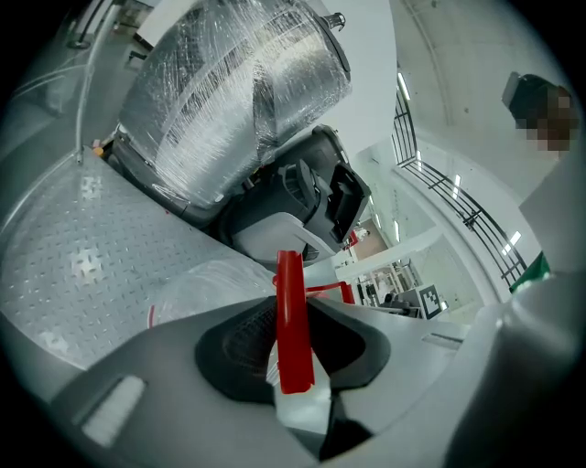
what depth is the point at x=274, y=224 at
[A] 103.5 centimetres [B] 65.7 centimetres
[B] 65.7 centimetres
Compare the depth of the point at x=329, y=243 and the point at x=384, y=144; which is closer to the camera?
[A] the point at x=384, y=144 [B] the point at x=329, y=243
[B] the point at x=329, y=243
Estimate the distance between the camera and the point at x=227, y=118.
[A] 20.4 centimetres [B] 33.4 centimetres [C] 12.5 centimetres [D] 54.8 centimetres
[B] 33.4 centimetres
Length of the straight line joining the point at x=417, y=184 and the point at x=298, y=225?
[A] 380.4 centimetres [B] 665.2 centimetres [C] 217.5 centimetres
[A] 380.4 centimetres
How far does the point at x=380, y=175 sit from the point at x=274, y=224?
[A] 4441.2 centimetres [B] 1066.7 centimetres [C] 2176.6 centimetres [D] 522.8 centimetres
[D] 522.8 centimetres
